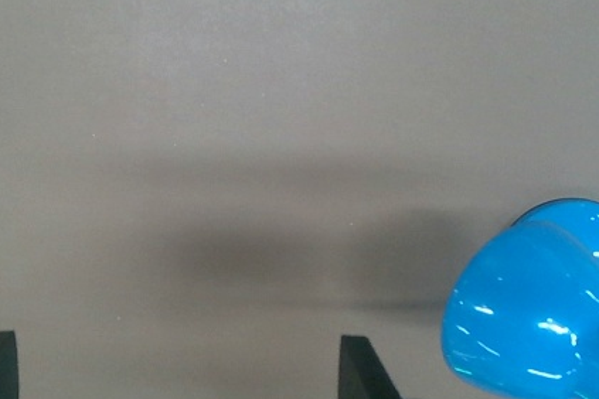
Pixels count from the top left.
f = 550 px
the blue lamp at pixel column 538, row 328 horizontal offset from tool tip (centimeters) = right 19
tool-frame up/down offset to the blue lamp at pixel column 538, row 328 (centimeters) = down 6
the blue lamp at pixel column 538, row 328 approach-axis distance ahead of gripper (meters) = 0.13
